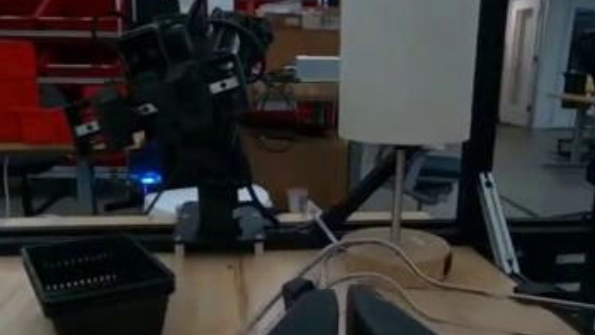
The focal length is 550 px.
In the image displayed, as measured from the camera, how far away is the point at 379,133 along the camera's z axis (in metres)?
0.640

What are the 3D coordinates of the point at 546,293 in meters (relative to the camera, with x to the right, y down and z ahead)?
(0.293, 0.148, 0.633)

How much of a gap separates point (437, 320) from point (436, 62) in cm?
28.1

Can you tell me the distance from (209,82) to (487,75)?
360 millimetres

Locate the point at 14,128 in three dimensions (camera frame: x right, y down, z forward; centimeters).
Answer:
(-117.0, -15.8, 229.1)

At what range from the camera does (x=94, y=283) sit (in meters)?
0.595

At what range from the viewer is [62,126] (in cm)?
231.1

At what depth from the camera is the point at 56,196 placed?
3.155 metres

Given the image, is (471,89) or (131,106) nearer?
(131,106)

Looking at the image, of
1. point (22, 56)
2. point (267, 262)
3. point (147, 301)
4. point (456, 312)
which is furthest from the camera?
point (22, 56)

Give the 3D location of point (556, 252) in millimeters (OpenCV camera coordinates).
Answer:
(355, 117, 742)

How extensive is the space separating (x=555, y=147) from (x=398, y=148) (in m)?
4.964

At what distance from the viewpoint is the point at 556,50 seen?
5.064 meters

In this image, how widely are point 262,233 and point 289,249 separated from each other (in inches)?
1.73

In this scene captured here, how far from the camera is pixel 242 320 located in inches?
21.68

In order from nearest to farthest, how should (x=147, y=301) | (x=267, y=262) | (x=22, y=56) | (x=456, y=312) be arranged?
1. (x=147, y=301)
2. (x=456, y=312)
3. (x=267, y=262)
4. (x=22, y=56)

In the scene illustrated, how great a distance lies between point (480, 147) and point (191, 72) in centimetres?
40.4

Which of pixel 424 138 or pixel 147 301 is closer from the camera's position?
pixel 147 301

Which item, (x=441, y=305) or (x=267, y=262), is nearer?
(x=441, y=305)

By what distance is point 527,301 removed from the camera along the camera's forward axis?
0.611 meters

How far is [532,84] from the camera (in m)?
5.139

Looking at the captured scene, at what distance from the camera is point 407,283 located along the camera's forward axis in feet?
2.131

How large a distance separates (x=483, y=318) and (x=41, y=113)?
2154mm
